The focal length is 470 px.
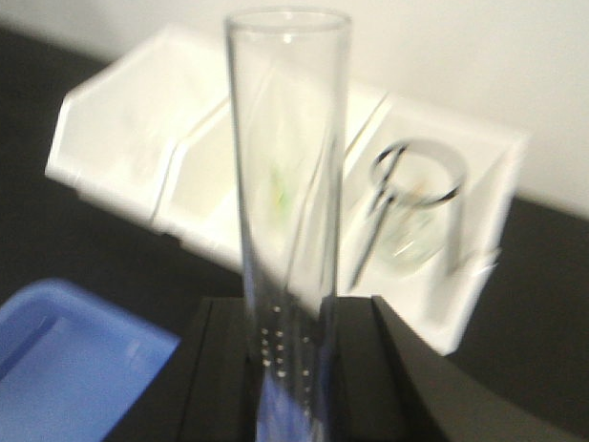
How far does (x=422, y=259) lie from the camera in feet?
1.608

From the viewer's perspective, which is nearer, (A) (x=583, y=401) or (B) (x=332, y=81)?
(B) (x=332, y=81)

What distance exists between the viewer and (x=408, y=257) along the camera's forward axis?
482 millimetres

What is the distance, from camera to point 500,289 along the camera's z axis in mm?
513

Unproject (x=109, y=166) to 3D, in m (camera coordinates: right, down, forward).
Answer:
(-0.228, -0.067, 0.580)

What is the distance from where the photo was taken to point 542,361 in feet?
1.507

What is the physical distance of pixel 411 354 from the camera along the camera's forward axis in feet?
0.280

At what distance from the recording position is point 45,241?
1.758ft

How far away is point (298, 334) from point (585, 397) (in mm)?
450

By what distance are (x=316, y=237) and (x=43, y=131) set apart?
0.696 meters

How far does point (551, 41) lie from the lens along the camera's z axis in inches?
18.50

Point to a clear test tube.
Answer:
(286, 163)

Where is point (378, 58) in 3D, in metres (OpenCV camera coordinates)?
(0.100, -0.194, 0.562)

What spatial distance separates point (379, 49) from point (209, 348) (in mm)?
526

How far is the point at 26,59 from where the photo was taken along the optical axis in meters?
0.797

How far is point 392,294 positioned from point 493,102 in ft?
0.820

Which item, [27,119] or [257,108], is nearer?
[257,108]

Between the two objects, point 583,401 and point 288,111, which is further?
point 583,401
